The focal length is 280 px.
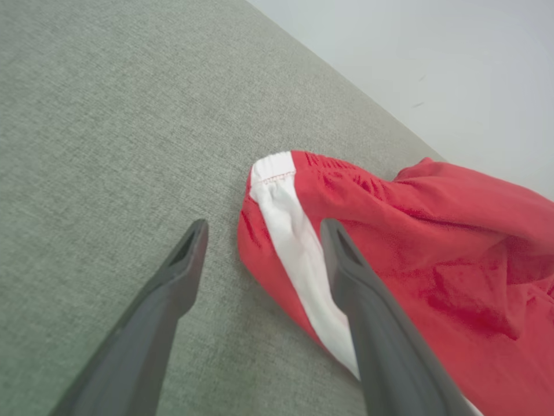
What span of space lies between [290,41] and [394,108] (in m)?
0.320

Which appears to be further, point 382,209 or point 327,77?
point 327,77

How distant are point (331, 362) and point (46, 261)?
0.130 metres

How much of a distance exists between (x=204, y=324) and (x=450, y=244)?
0.409ft

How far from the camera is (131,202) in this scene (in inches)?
4.65

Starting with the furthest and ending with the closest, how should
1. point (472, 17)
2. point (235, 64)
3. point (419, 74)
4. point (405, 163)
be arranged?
point (419, 74) → point (472, 17) → point (405, 163) → point (235, 64)

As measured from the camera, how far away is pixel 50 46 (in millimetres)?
132

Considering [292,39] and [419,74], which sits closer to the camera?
[292,39]

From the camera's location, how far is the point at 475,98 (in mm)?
507

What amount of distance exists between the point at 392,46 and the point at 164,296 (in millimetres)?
547

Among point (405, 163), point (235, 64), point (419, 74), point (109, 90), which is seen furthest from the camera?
point (419, 74)

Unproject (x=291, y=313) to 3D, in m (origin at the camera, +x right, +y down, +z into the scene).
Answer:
(0.006, 0.046, 0.120)

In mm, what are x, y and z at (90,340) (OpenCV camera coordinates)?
(-66, 47, 92)

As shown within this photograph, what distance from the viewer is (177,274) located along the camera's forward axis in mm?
80

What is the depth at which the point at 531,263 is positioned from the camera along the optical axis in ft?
0.574

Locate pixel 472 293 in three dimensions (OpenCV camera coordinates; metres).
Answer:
(0.119, 0.052, 0.172)

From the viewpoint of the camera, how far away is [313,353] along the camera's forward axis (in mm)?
132

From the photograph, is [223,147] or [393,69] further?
[393,69]

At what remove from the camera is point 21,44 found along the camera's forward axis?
12.4 centimetres

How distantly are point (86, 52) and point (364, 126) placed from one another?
0.229m

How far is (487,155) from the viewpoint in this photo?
568 mm

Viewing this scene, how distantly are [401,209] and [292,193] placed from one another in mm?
56

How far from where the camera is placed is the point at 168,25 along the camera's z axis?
0.627 feet
